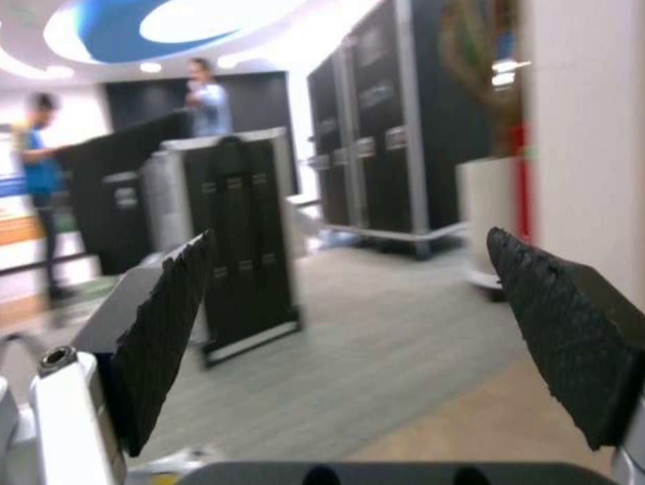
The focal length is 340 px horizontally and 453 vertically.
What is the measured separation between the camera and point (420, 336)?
1.41 meters

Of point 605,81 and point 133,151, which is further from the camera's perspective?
point 133,151

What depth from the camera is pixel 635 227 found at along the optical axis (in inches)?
32.50

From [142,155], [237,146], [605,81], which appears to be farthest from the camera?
[142,155]

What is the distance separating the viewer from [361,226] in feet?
9.01

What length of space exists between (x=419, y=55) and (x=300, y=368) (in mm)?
1625

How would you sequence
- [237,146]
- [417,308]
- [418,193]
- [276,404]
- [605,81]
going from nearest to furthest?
[605,81] → [276,404] → [237,146] → [417,308] → [418,193]

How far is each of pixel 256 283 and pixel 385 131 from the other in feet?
4.31

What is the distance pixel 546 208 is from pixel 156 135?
254.3 centimetres

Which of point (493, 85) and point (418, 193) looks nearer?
point (493, 85)

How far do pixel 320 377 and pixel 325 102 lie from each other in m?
2.13

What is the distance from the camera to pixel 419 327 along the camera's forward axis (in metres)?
1.49

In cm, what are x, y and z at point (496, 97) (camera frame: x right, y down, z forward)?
(78.9, -49.1, 149.8)

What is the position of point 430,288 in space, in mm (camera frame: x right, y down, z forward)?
(612, 196, 1889)

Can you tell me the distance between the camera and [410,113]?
2106mm

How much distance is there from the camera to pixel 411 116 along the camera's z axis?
2.11 metres

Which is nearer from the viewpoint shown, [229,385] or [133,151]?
[229,385]

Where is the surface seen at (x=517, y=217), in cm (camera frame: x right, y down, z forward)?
(80.2, -7.5, 136.0)

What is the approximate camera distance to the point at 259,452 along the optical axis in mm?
976

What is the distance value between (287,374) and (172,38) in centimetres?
501.3

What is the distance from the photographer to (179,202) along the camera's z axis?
132.2cm

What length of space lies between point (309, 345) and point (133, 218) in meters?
2.01

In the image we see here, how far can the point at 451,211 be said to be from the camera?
2314 millimetres
